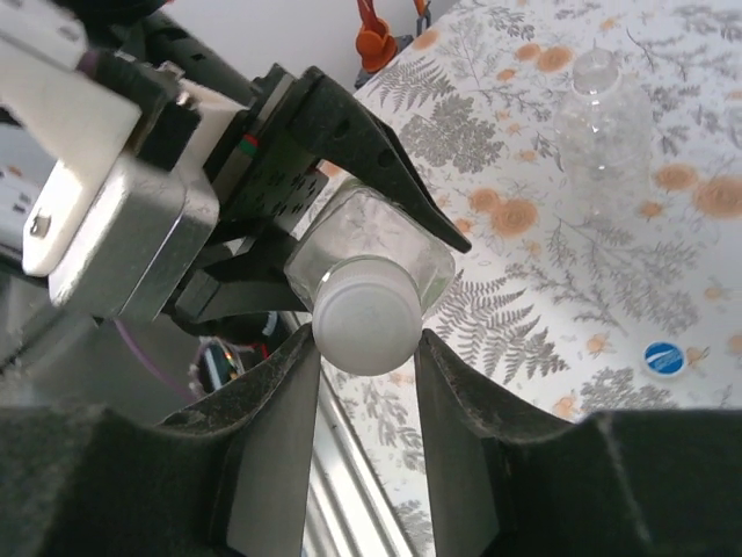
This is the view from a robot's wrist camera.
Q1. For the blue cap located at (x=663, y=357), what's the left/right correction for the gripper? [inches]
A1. 8.4 inches to the right

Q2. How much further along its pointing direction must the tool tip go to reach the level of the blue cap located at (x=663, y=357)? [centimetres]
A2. about 8.7 centimetres

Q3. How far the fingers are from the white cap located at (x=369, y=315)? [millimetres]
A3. about 15 millimetres

